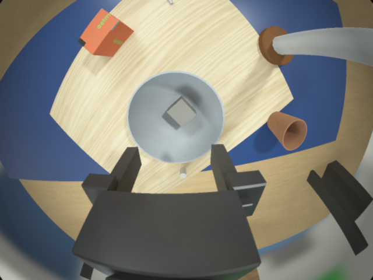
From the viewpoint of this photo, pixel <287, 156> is 1433 millimetres away.
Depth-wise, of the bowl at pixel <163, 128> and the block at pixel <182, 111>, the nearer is the block.
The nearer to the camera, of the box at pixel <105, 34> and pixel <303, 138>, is the box at pixel <105, 34>.
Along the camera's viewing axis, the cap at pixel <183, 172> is 347 millimetres out.
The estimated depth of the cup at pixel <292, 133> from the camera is 275 millimetres.
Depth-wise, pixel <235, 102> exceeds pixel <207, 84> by 84 millimetres.
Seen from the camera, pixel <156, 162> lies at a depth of 358 millimetres.
